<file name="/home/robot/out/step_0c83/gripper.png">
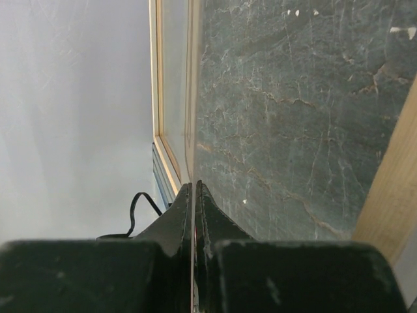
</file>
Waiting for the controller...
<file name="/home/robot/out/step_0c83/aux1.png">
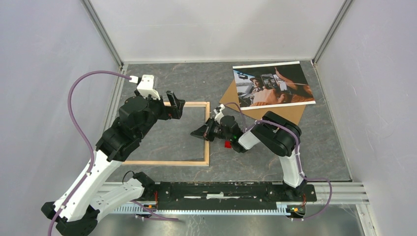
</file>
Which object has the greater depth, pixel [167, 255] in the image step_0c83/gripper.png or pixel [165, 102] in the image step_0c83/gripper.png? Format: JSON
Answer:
{"estimate": "pixel [165, 102] in the image step_0c83/gripper.png"}
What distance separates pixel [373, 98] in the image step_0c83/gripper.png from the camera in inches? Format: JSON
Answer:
{"estimate_in": 4.1}
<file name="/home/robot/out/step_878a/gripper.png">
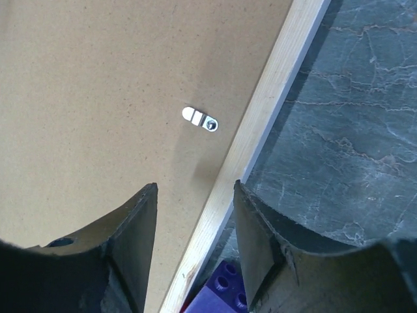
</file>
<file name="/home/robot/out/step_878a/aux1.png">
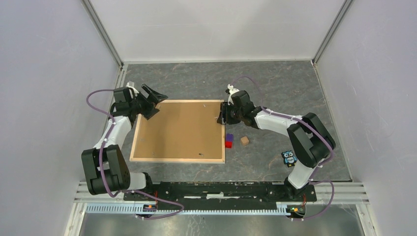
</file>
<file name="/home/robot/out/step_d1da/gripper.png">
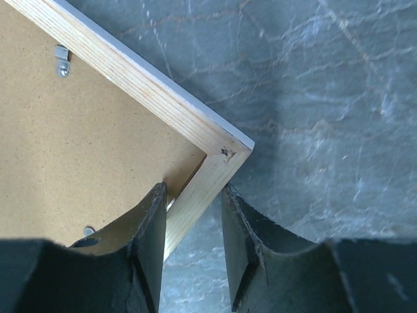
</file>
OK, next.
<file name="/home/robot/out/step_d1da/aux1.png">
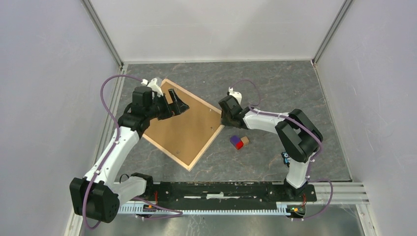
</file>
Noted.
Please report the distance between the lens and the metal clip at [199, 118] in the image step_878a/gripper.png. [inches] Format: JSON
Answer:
{"estimate_in": 6.8}
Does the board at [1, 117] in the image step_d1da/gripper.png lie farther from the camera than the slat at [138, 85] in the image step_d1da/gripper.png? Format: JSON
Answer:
{"estimate": true}
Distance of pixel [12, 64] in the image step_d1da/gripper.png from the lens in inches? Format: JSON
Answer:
{"estimate_in": 6.0}
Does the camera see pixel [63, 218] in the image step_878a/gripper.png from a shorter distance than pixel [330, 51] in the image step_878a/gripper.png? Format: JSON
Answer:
{"estimate": false}
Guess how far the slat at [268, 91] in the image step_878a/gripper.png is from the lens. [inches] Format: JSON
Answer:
{"estimate_in": 5.9}
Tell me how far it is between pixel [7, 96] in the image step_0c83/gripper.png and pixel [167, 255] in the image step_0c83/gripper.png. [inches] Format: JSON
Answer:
{"estimate_in": 24.6}
